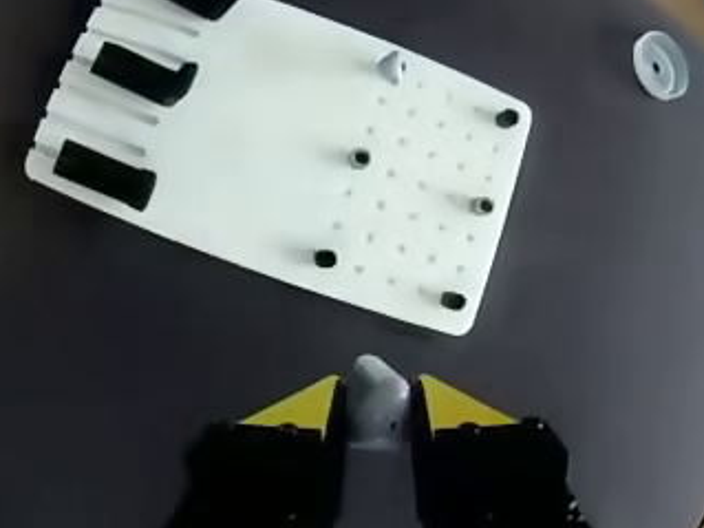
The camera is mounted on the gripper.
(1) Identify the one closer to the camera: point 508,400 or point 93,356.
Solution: point 93,356
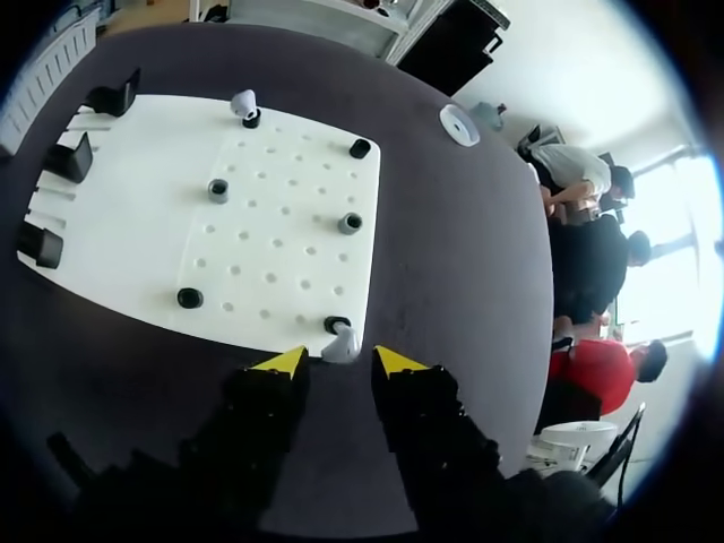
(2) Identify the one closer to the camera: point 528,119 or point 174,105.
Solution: point 174,105
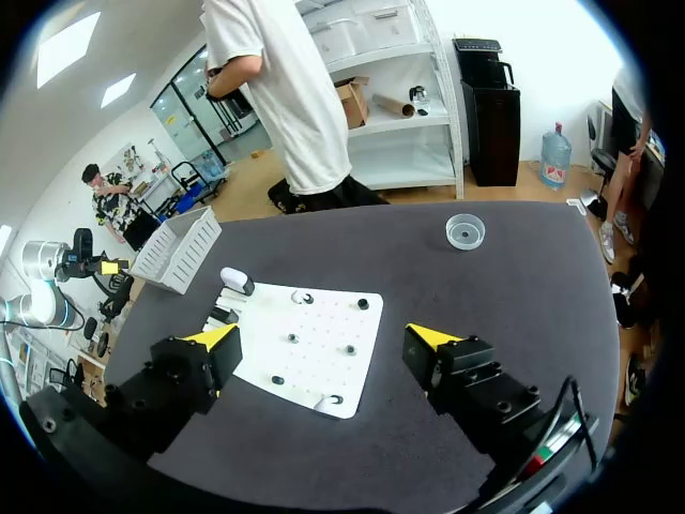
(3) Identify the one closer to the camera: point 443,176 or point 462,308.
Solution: point 462,308
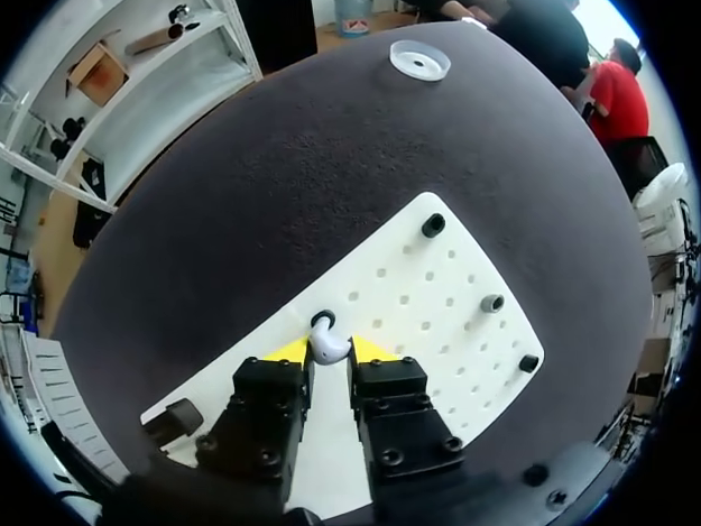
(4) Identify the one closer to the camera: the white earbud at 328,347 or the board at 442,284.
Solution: the white earbud
